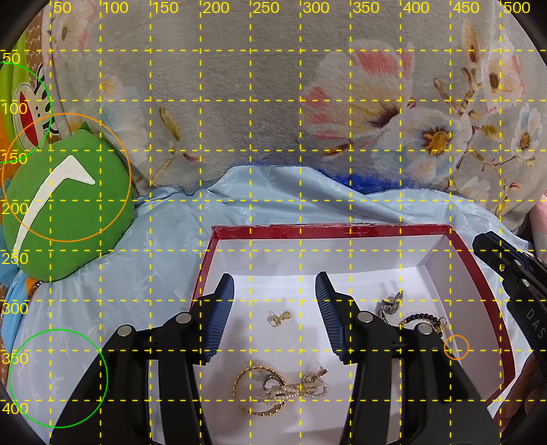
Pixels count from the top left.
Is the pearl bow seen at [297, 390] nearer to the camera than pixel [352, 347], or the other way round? pixel [352, 347]
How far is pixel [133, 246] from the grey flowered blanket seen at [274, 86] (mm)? 338 mm
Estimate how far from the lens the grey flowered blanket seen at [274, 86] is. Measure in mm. 257 mm
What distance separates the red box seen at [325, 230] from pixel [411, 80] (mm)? 266 mm
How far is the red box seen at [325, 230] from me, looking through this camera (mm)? 228 mm
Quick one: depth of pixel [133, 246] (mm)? 299 mm
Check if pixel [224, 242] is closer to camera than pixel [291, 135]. yep
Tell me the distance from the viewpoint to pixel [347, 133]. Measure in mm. 308 mm
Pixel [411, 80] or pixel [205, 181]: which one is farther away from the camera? pixel [205, 181]
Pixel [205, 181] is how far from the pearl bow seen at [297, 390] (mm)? 378 mm
